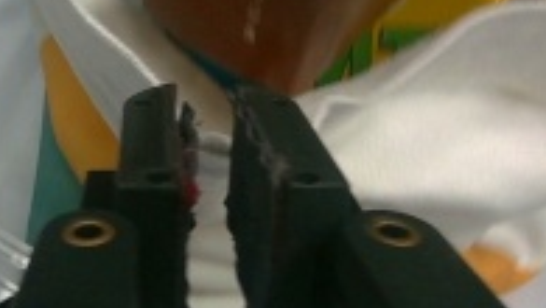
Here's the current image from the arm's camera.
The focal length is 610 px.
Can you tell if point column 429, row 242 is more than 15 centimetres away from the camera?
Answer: no
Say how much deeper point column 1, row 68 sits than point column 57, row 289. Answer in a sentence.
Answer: The distance from the camera to point column 1, row 68 exceeds that to point column 57, row 289 by 21.5 centimetres.
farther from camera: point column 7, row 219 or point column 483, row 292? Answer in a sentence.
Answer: Given point column 7, row 219 and point column 483, row 292, the farther one from the lens is point column 7, row 219.
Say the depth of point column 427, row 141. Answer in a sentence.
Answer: The z-distance from the camera to point column 427, row 141 is 17.4 centimetres.
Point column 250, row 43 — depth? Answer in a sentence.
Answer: The z-distance from the camera to point column 250, row 43 is 13.4 centimetres.
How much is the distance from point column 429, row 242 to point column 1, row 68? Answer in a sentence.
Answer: A straight line from point column 429, row 242 to point column 1, row 68 would be 25.3 centimetres long.
